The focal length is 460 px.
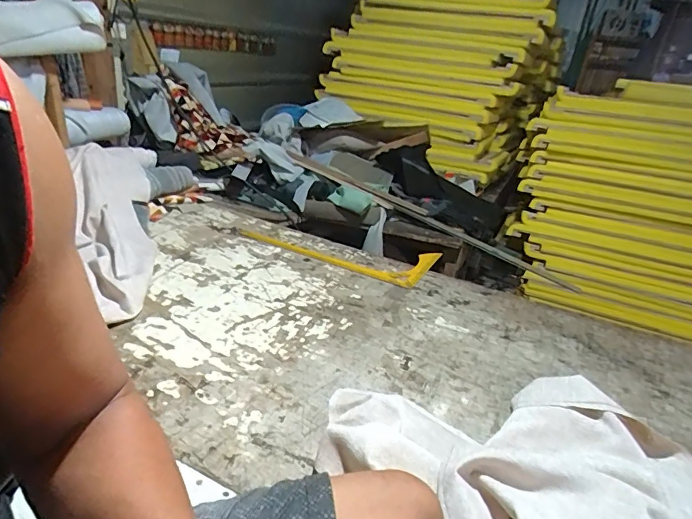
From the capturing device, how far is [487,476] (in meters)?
0.561

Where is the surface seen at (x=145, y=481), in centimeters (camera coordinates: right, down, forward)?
(-14.1, 15.6, 32.1)

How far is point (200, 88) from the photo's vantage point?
1933 mm

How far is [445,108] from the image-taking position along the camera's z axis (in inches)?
94.31

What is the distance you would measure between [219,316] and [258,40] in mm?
1980

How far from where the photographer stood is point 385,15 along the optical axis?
2.316 m

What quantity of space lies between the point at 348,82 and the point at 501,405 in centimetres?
214.7

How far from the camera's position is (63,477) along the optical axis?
31.8 cm

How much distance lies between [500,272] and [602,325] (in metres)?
1.057

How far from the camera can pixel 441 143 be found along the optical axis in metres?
2.378

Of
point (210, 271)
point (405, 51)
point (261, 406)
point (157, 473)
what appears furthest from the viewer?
point (405, 51)

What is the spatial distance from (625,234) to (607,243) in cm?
8.0

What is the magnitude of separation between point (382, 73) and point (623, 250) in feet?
4.748

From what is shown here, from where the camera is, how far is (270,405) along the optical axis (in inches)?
29.49

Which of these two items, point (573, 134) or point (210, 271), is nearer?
point (210, 271)

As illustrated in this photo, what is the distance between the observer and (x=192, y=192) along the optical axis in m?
1.555

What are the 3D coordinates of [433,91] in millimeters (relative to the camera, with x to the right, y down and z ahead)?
(450, -869, 2374)

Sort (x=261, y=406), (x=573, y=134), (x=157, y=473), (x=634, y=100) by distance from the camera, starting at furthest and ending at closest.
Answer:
(x=573, y=134), (x=634, y=100), (x=261, y=406), (x=157, y=473)

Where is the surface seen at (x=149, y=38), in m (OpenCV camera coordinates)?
(-0.780, -0.876, 1.820)

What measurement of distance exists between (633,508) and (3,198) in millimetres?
678

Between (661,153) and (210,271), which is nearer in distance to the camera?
(210,271)

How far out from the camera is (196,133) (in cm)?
179.6

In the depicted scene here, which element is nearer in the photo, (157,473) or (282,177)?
(157,473)
